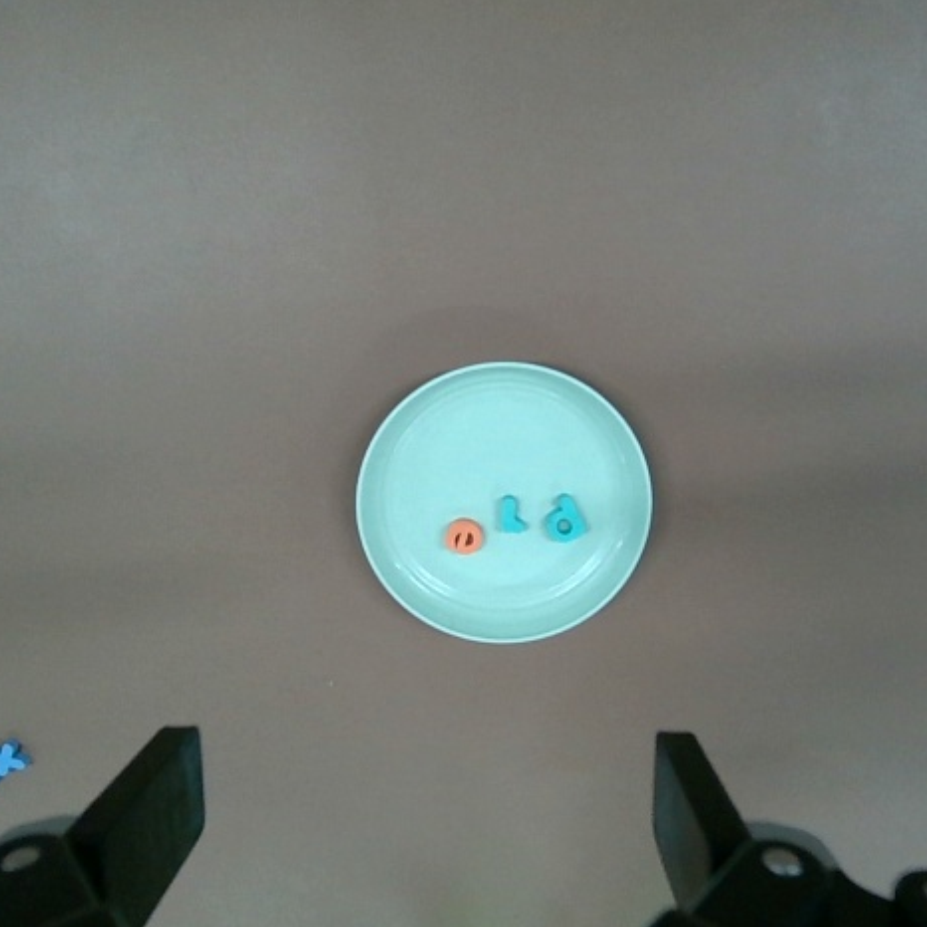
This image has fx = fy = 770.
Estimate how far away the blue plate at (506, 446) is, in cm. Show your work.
Real span ≈ 19.9 cm
Opposite edges: (357, 502), (651, 502)
Span in pixels = 651 − 357 = 294 px
Depth = focal length × real span ÷ span in pixels = 770 × 19.9 ÷ 294 = 52.1 cm
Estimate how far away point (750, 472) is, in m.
0.535
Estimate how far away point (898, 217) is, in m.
0.489
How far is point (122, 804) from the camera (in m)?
0.120
